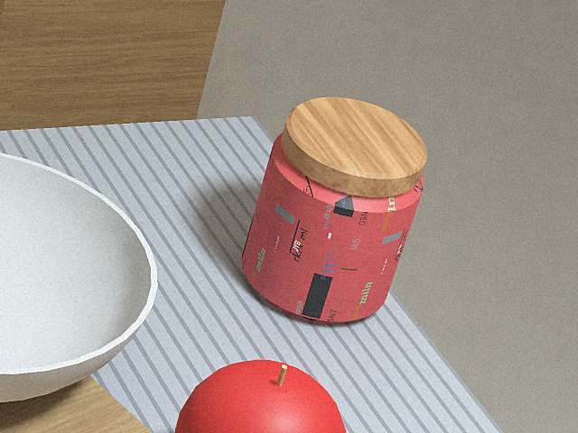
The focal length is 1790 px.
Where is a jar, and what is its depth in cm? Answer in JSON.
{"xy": [334, 209], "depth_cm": 89.0}
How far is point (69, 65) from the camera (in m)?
2.274
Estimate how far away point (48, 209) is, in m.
0.903
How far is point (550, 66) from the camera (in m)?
2.909
